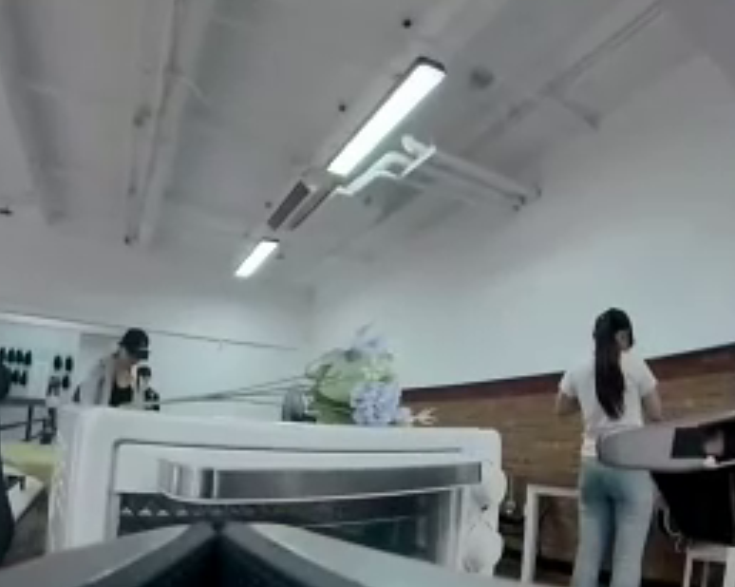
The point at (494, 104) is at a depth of 327 cm.
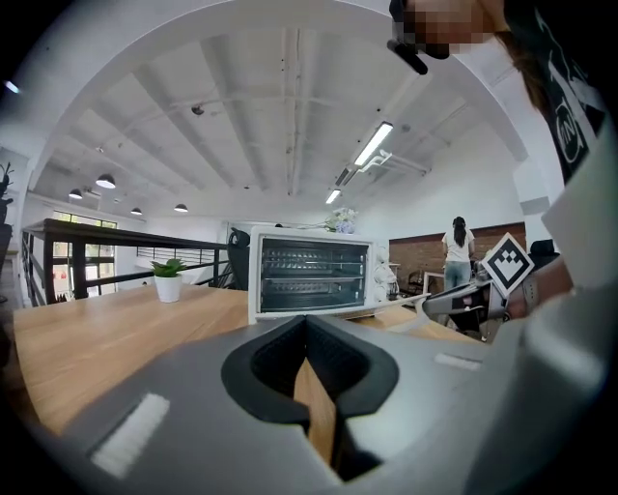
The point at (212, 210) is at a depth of 558 cm.
